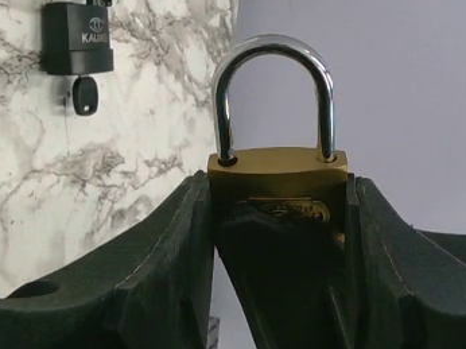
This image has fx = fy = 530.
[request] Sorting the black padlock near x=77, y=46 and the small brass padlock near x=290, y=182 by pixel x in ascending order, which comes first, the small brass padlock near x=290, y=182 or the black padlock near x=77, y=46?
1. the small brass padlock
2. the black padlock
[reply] 2
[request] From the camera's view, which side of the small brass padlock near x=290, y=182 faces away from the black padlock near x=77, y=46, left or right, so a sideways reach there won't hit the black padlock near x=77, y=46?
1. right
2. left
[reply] 1
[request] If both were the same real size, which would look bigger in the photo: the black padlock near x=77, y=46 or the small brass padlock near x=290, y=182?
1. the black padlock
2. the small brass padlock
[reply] 2
